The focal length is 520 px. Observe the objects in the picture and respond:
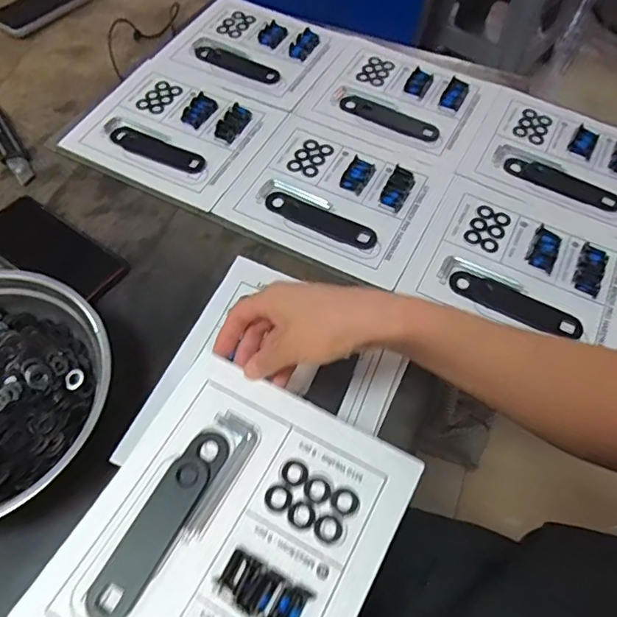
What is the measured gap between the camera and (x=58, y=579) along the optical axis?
338mm

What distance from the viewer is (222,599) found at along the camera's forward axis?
0.327 m

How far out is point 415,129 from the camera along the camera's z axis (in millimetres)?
661

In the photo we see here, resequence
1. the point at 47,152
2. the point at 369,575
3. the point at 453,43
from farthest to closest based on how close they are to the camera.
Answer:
the point at 453,43, the point at 47,152, the point at 369,575

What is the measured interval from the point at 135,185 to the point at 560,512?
1054 millimetres

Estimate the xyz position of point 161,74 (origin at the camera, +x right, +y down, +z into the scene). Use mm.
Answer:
(-200, -319, 704)

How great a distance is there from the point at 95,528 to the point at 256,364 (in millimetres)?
157

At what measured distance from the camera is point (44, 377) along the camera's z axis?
1.544 ft

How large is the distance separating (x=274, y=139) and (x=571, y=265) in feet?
1.239

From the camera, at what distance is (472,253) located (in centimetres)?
56.3

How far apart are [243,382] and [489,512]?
0.950 metres

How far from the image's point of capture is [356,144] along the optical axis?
647 millimetres

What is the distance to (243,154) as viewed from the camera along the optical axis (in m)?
0.630

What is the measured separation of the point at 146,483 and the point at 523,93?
26.41 inches

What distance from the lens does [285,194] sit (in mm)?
601

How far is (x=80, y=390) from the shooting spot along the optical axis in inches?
18.10

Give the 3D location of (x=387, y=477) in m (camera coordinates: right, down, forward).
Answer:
(0.056, 0.119, 0.364)

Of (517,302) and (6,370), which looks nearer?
(6,370)

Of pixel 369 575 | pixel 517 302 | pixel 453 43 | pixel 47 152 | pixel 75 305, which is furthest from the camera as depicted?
pixel 453 43

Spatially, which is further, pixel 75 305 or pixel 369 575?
pixel 75 305

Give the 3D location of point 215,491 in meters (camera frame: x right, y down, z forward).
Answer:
(-0.065, 0.128, 0.362)

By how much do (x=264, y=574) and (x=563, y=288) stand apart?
0.410m
